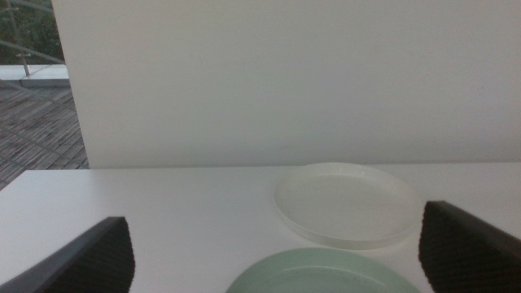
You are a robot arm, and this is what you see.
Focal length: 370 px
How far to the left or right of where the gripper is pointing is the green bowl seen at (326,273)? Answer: Right by 6.1 centimeters
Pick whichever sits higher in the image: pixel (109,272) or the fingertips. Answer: The fingertips
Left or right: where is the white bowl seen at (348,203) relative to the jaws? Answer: Right
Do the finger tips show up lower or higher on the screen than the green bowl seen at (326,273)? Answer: Higher
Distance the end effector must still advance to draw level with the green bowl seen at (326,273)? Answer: 19.4 centimeters
